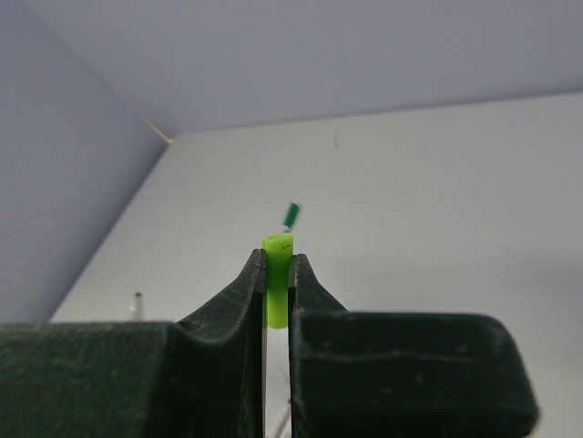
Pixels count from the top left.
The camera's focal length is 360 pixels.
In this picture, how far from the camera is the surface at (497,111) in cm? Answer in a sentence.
The camera's distance to the surface at (497,111) comes out to 49.3cm.
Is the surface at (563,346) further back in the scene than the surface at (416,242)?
no
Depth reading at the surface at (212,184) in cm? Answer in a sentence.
The surface at (212,184) has a depth from the camera of 70.9cm.
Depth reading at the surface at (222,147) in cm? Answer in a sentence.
From the lens, the surface at (222,147) is about 77.1cm away.
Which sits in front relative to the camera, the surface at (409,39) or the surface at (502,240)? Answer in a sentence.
Weighing the surface at (409,39) against the surface at (502,240) for camera distance, the nearer is the surface at (502,240).
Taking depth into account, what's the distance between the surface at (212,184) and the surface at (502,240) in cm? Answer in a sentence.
The straight-line distance between the surface at (212,184) and the surface at (502,240) is 51.4cm.
